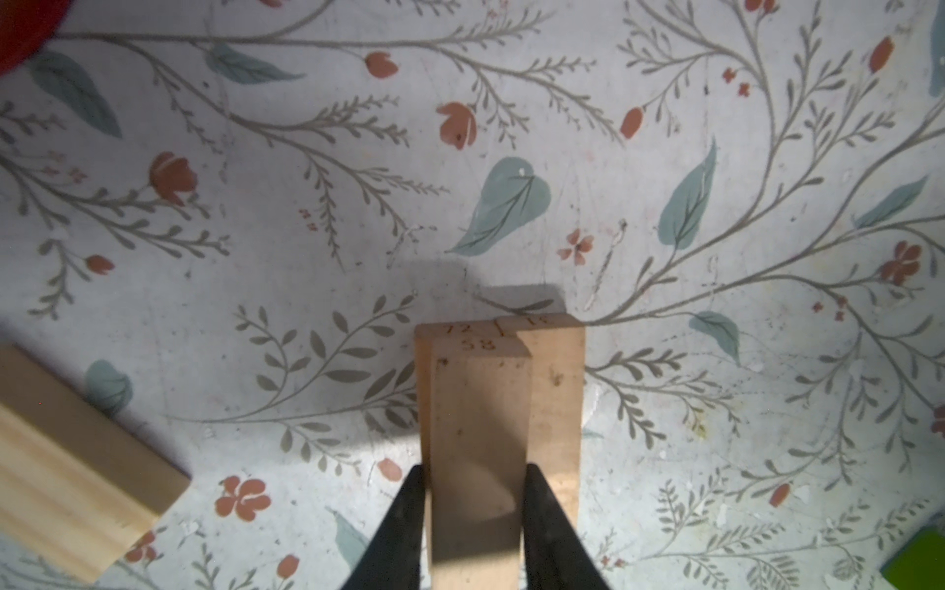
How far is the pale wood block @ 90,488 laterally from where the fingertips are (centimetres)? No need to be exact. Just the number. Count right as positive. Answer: -10
